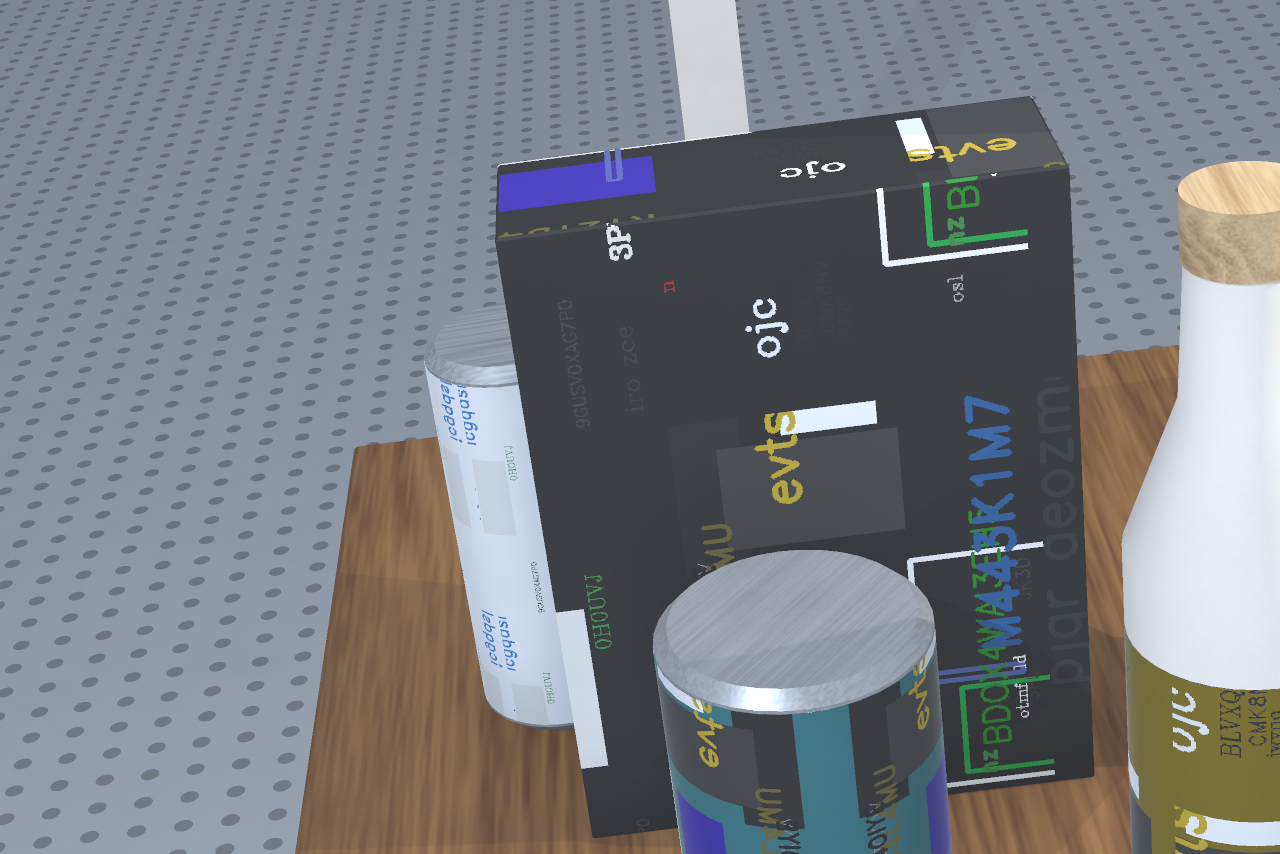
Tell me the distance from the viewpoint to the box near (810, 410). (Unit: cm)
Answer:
67.5 cm
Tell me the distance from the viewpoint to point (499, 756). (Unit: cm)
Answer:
78.6 cm
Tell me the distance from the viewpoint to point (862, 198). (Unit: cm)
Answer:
64.6 cm
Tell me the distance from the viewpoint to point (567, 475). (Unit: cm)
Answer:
68.2 cm
